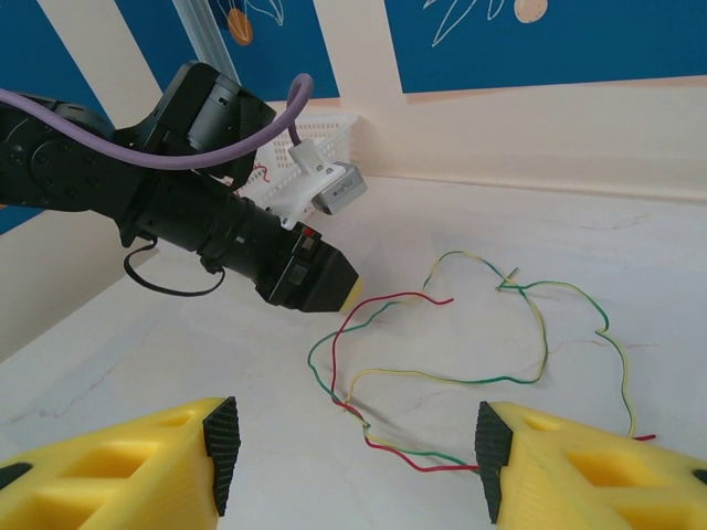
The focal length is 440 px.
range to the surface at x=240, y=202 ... 32 cm
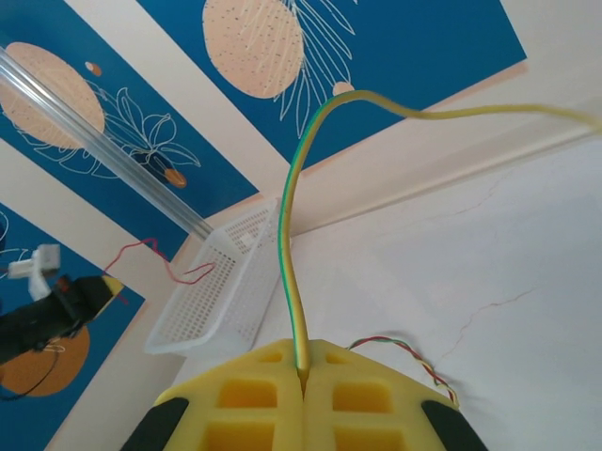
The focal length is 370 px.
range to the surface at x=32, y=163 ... 78 cm
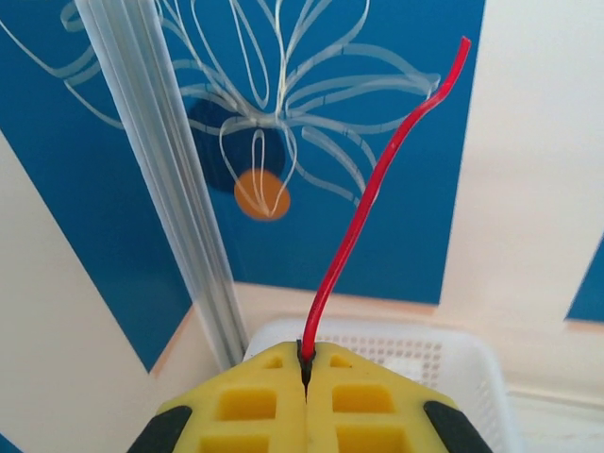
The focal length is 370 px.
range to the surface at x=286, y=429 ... 6 cm
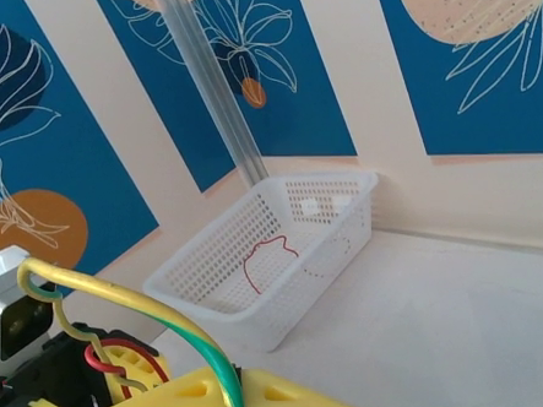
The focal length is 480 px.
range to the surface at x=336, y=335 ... 64 cm
